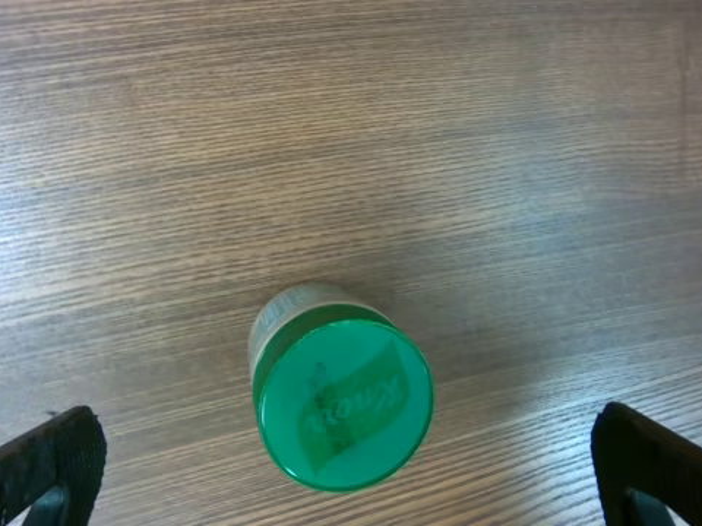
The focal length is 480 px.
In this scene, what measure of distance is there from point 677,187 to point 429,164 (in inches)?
6.56

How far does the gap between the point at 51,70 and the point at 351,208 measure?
0.152m

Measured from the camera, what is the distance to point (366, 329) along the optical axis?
17.0 centimetres

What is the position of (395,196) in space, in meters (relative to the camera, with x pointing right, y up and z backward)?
(0.024, 0.035, -0.254)

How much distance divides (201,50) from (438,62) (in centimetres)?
12.0

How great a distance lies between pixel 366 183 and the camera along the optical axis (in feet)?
0.819

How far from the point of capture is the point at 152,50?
0.220m

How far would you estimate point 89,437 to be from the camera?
8.9cm

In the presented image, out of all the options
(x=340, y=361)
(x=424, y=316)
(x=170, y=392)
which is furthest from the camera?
(x=424, y=316)

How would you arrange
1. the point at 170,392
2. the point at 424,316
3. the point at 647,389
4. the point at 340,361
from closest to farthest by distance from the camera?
the point at 340,361
the point at 170,392
the point at 424,316
the point at 647,389

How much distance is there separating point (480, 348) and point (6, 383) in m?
0.244

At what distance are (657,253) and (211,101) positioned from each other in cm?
27.8

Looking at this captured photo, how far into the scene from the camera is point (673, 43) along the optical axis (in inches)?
11.10

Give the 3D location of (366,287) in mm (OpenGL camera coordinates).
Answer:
(8, -13, -256)

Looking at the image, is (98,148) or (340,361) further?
(98,148)

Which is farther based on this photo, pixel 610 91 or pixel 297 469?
pixel 610 91

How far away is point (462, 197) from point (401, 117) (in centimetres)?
5.5

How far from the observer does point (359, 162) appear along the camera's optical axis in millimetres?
247

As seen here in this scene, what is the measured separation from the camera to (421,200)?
0.257 metres

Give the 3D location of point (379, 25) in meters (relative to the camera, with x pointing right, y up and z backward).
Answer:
(0.015, 0.122, -0.242)

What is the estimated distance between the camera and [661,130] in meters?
0.287

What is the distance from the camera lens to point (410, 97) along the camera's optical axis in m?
0.250

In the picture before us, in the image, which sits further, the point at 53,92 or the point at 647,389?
the point at 647,389
